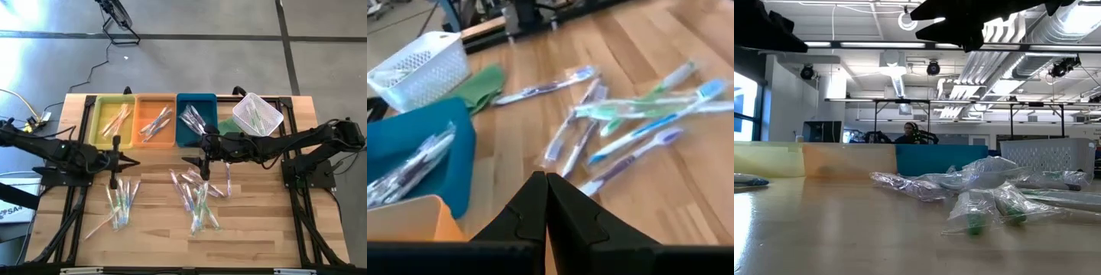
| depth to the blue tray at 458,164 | 34cm |
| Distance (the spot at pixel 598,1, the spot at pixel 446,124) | 45cm |
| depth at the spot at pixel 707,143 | 33cm |
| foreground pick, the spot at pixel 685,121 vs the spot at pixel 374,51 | The spot at pixel 685,121 |
